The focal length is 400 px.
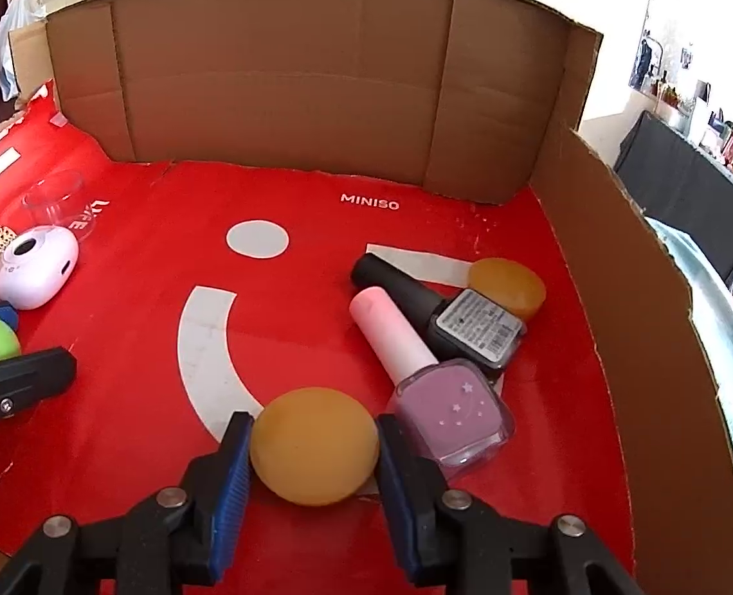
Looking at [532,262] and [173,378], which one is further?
[532,262]

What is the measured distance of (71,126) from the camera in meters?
0.221

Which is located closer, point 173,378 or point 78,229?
point 173,378

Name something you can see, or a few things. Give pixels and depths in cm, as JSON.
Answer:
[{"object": "orange ball", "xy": [314, 446], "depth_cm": 10.2}]

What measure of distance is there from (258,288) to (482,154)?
0.158 metres

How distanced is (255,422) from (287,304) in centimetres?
6.7

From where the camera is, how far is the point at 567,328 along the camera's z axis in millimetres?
156

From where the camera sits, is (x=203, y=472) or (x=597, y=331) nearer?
(x=203, y=472)

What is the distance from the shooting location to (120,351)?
0.134 meters

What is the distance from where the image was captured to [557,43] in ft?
0.553

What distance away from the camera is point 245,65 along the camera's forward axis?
0.202m

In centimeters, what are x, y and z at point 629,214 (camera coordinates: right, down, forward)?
(10.1, -3.3, 12.4)

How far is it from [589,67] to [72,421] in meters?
0.281

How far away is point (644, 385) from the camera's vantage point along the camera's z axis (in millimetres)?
103

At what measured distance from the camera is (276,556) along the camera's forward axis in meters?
0.095

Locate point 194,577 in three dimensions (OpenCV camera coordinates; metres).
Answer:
(-0.032, 0.055, 0.057)

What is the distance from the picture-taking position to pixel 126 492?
0.320ft

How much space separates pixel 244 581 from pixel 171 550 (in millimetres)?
44
